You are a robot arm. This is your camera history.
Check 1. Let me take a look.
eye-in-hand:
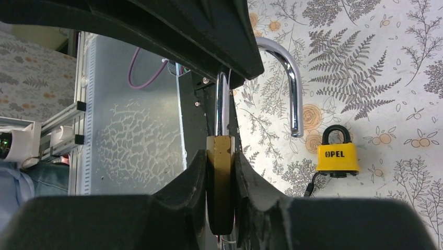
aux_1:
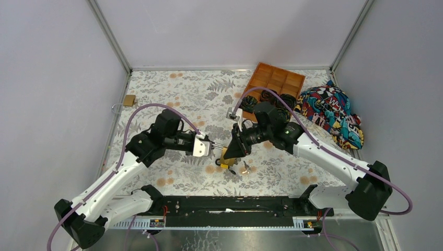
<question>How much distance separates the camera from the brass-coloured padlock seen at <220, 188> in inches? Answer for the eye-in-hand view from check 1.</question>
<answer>4.4</answer>
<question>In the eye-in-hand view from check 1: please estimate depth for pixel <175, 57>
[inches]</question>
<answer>4.9</answer>
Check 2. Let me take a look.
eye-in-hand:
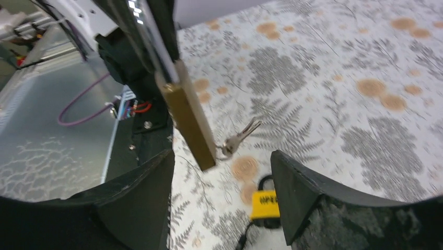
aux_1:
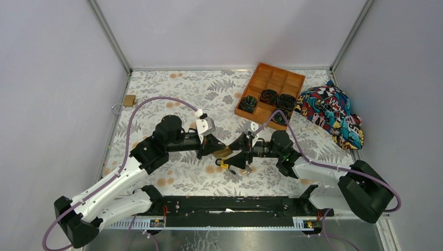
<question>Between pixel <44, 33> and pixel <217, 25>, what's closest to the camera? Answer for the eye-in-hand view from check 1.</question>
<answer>pixel <217, 25></answer>
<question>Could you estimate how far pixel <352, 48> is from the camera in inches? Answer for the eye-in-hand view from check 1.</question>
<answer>12.4</answer>
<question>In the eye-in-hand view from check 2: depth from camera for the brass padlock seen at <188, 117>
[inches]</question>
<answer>4.3</answer>
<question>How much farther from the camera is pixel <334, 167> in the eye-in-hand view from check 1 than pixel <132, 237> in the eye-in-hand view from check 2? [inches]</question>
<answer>7.5</answer>
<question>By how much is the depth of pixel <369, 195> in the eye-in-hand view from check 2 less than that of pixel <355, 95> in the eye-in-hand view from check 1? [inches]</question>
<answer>8.9</answer>
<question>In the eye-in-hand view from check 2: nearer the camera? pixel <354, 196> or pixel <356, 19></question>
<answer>pixel <354, 196></answer>
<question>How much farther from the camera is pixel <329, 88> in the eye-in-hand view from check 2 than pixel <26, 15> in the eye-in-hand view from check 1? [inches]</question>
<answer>10.9</answer>
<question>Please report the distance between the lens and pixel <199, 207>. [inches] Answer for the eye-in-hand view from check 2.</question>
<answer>12.2</answer>
